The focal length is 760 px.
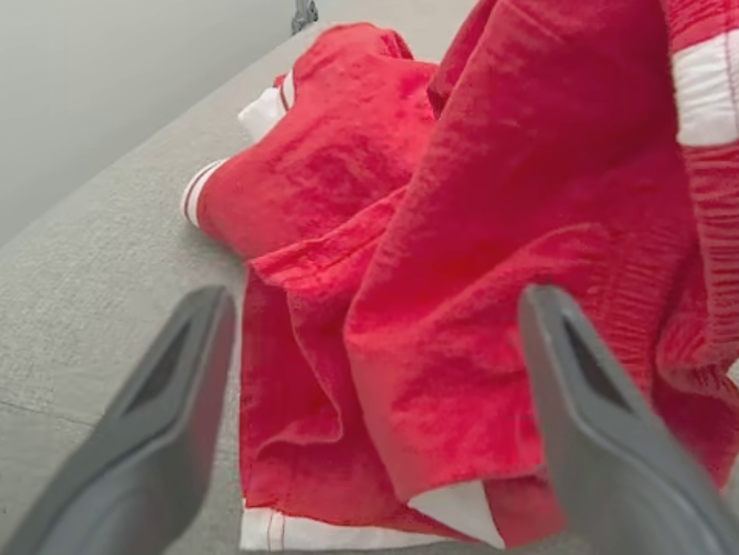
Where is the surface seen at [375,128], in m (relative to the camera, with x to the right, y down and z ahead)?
(0.003, -0.065, 0.327)

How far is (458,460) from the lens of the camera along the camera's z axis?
0.211m

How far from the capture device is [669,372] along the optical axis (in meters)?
0.194

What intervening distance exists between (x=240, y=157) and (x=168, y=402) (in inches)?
11.71

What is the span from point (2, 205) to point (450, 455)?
736 mm

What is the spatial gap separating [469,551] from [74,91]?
0.781 m

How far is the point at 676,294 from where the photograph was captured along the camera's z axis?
0.632 feet

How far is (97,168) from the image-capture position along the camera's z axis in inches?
37.48

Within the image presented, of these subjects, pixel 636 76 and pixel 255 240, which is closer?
pixel 636 76

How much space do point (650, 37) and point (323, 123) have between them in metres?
0.186

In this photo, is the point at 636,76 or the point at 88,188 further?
the point at 88,188

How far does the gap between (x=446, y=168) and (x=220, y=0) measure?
1.064m

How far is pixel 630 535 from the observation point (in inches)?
2.53

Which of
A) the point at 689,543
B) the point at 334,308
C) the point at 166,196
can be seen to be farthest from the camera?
the point at 166,196

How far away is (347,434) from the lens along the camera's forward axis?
0.267 metres

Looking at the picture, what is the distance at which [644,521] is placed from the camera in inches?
2.48

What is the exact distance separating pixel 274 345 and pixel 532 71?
0.421 feet

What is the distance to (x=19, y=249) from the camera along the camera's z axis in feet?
1.474

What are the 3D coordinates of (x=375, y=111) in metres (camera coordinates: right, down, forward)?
(0.003, -0.074, 0.331)

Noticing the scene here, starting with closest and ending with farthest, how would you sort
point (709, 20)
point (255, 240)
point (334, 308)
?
point (709, 20), point (334, 308), point (255, 240)

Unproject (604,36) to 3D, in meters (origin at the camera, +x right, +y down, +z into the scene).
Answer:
(0.059, -0.060, 0.183)

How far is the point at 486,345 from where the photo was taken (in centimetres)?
21.4

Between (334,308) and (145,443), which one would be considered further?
(334,308)
